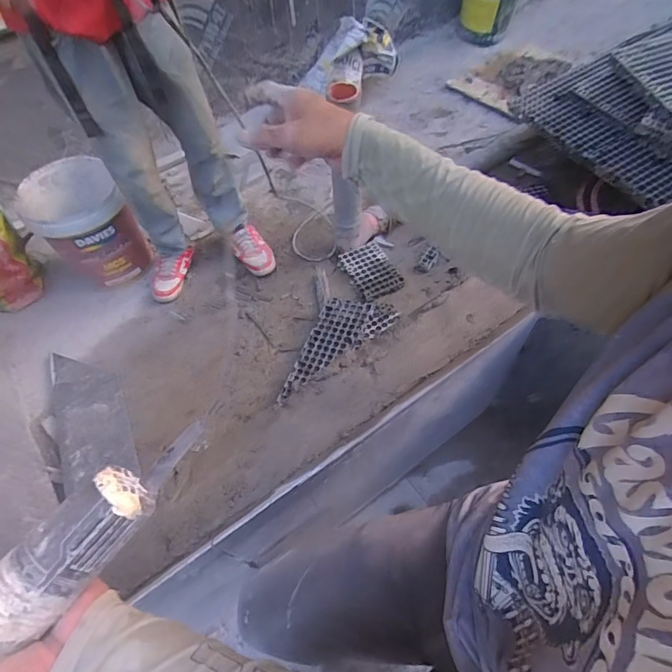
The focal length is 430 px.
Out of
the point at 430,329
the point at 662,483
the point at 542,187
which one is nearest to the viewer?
the point at 662,483

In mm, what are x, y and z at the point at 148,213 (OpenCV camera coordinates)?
(-552, -356, 1300)

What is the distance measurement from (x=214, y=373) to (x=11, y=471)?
0.548 m

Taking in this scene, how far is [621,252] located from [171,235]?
133.0 centimetres

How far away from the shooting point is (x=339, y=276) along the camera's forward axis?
1492mm

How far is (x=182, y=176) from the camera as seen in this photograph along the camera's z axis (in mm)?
1966

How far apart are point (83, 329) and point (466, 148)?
1660 millimetres

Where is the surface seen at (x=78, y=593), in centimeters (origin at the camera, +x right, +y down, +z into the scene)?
(-19.6, 19.6, 31.9)

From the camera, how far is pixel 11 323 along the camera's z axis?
1.548 metres

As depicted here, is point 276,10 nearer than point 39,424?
No

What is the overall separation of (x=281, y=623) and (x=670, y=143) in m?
1.529

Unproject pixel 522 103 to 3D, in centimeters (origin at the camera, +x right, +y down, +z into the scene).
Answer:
(62.0, -76.8, 147.0)

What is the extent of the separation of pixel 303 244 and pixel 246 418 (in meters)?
0.751

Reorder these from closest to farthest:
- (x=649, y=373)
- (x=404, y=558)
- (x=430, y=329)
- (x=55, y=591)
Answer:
(x=649, y=373) → (x=55, y=591) → (x=404, y=558) → (x=430, y=329)

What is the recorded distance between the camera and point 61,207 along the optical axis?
150.2cm

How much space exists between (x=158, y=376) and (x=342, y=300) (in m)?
0.613

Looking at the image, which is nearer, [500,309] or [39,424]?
[500,309]

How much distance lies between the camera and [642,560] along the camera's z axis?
0.210m

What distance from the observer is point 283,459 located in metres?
0.557

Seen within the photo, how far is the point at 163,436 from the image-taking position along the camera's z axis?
3.951 ft

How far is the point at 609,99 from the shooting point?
1.375 meters

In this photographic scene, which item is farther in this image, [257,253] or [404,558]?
[257,253]

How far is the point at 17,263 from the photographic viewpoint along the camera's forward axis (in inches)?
56.30
